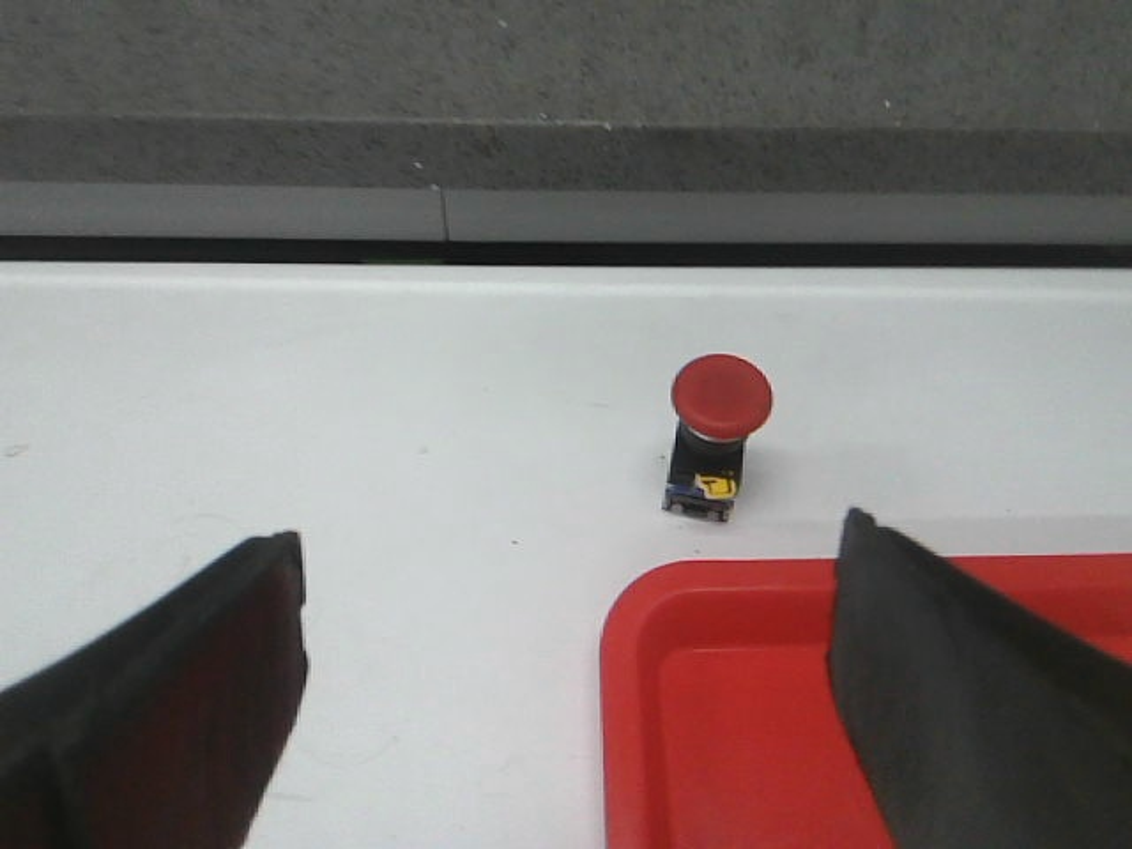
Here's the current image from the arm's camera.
Before I do anything, I need to know how wide the red button is. No need to be exact.
Answer:
I'd estimate 37 mm.
Please report the distance between the lens and the red button. No need to be exact.
Answer:
Around 331 mm.
